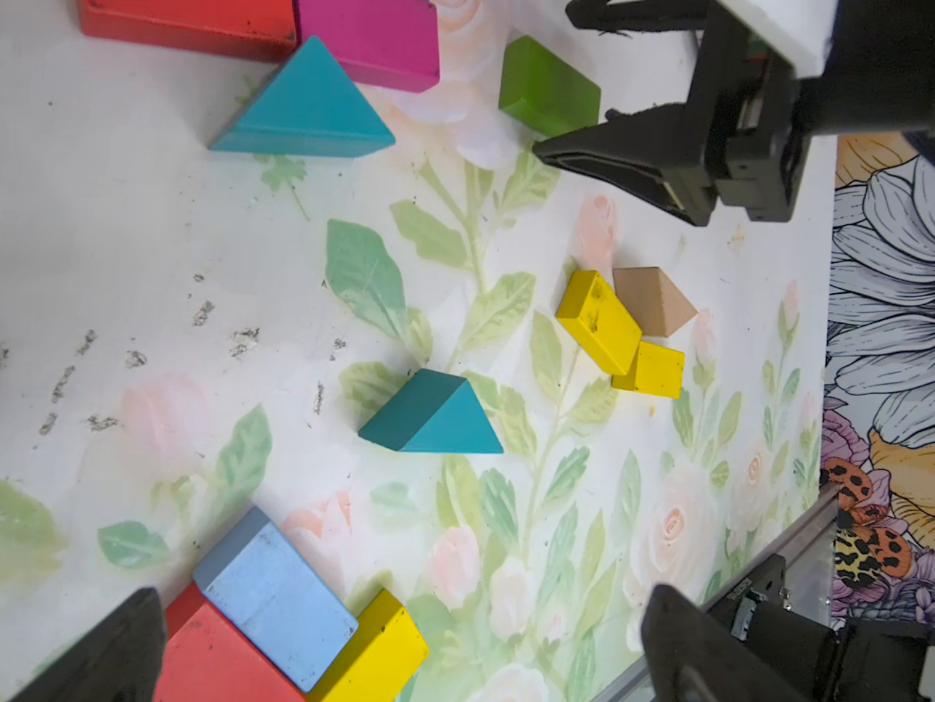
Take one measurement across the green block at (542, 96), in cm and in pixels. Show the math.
Physical span ≈ 3.7 cm
Edges: (523, 123), (567, 64)
Span in the image = sqrt((567 - 523)^2 + (123 - 64)^2) = 74 px
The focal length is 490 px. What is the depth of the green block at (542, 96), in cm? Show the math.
Depth = focal length * physical span / span in the image = 490 * 3.7 / 74 = 24.5 cm
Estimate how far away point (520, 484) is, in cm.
26.4
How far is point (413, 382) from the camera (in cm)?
21.3
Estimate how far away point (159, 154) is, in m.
0.15
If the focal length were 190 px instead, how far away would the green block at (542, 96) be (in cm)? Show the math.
Depth = focal length * physical span / span in the image = 190 * 3.7 / 74 = 9.5 cm
